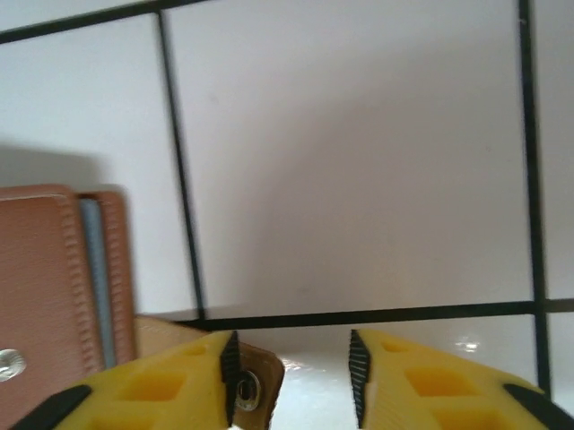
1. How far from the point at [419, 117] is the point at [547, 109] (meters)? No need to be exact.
0.03 meters
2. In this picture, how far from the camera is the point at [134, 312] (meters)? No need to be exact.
0.12 meters
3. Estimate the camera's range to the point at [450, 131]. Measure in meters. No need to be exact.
0.10 meters
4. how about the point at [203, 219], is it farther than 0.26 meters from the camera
no
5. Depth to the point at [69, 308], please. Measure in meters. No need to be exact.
0.11 meters
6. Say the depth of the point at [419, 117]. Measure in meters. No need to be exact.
0.10 meters
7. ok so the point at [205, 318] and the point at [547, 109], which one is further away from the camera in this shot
the point at [205, 318]
